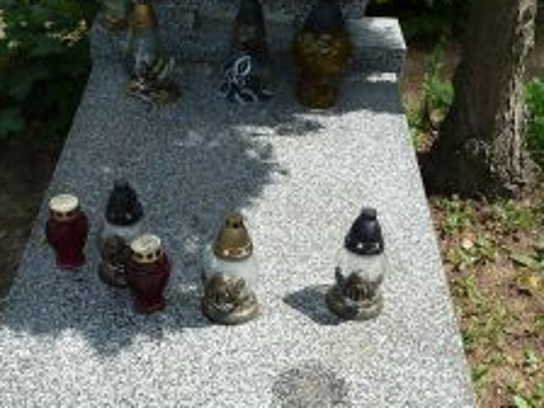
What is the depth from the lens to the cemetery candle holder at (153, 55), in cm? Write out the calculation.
Opposite edges: (146, 0), (155, 101)
True size across the line of sight ~ 29.4 cm
Size in pixels = sqrt((155 - 146)**2 + (101 - 0)**2) = 101 px
Focal length ~ 840 px
Distance = focal length * true size / size in pixels = 840 * 29.4 / 101 = 244.5 cm
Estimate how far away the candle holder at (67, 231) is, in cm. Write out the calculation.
Opposite edges: (66, 193), (66, 269)
True size across the line of sight ~ 15.6 cm
Size in pixels = 269 - 193 = 76 px
Distance = focal length * true size / size in pixels = 840 * 15.6 / 76 = 172.4 cm
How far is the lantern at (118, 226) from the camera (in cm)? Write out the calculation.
Opposite edges: (130, 182), (110, 285)
True size across the line of sight ~ 21.3 cm
Size in pixels = sqrt((130 - 110)**2 + (285 - 182)**2) = 105 px
Distance = focal length * true size / size in pixels = 840 * 21.3 / 105 = 170.4 cm
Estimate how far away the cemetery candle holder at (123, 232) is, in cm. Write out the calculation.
Opposite edges: (130, 182), (109, 285)
True size across the line of sight ~ 21.2 cm
Size in pixels = sqrt((130 - 109)**2 + (285 - 182)**2) = 105 px
Distance = focal length * true size / size in pixels = 840 * 21.2 / 105 = 169.6 cm
